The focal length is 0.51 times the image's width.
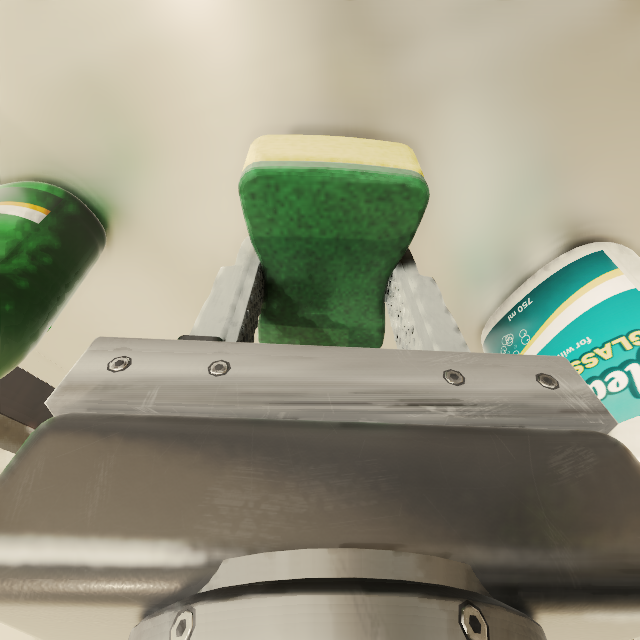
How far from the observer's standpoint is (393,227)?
0.12 meters

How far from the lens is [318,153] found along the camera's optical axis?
0.12 m

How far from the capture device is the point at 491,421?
66 millimetres

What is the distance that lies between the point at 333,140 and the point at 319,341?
3.55 inches

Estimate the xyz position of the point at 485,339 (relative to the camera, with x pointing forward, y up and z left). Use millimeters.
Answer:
(244, -14, -119)

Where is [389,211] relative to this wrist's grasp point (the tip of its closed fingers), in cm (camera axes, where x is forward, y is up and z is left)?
(-4.4, 0.8, -2.1)

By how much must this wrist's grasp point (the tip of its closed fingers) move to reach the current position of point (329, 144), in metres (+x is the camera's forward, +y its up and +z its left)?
(-0.040, 0.033, -0.001)

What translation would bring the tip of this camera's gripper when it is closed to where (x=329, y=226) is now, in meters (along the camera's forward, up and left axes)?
(-0.039, 0.004, -0.001)

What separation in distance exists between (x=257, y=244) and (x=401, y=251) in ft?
0.18

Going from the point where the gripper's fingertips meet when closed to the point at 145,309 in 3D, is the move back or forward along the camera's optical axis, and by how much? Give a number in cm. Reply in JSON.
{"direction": "forward", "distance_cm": 8.1}

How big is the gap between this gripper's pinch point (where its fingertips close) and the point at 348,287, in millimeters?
25

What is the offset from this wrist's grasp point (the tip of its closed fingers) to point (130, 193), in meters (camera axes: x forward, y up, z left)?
(0.015, 0.037, 0.101)

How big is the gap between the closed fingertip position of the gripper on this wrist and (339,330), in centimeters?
3.5

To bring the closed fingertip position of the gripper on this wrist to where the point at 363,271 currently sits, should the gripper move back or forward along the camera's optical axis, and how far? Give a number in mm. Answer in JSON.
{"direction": "back", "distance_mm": 24}

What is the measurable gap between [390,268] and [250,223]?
0.06 meters

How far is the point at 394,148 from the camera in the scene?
124mm

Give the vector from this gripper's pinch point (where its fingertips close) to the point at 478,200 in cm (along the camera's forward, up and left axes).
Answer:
(1.7, 3.3, -8.0)

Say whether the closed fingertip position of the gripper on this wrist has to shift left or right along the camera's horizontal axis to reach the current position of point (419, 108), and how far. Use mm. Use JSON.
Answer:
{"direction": "right", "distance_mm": 40}

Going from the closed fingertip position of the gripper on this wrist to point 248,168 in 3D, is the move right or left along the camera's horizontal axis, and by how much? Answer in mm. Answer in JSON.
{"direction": "left", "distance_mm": 26}

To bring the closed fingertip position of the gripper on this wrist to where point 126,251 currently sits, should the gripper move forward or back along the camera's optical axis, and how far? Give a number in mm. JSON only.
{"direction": "forward", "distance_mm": 43}
